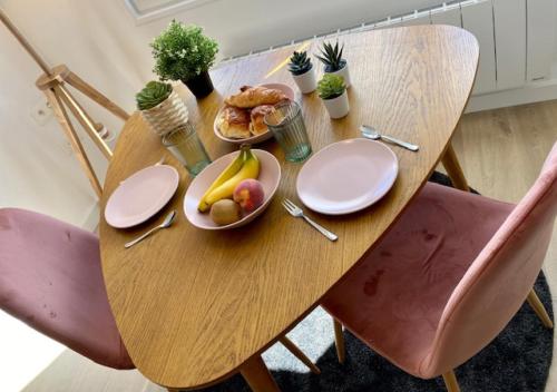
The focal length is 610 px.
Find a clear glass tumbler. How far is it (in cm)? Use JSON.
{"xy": [290, 130], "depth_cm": 123.5}
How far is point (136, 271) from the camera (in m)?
1.218
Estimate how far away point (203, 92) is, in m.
1.623
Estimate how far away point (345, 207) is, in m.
1.138
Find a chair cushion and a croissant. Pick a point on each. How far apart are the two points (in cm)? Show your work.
Chair cushion: pixel (416, 272), depth ≈ 125.5 cm
Croissant: pixel (255, 97), depth ≈ 136.2 cm
Difference in the image plane ≈ 50.0 cm
Depth difference = 136.2 - 125.5 = 10.7 cm
Total distance = √(difference in the image plane² + depth difference²) = √(50.0² + 10.7²) = 51.1 cm
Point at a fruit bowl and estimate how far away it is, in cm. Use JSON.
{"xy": [213, 174], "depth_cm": 131.6}
